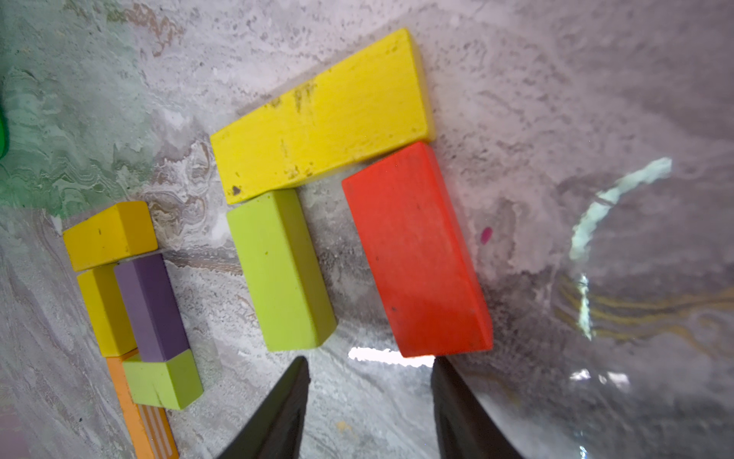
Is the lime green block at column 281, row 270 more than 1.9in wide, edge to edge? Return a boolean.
False
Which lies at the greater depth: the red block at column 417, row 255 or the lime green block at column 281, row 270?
the lime green block
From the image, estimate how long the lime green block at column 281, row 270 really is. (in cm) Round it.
Roughly 6cm.
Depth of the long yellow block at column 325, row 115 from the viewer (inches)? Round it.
It's 3in away.
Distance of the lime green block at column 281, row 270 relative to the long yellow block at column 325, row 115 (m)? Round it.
Looks like 0.06m.
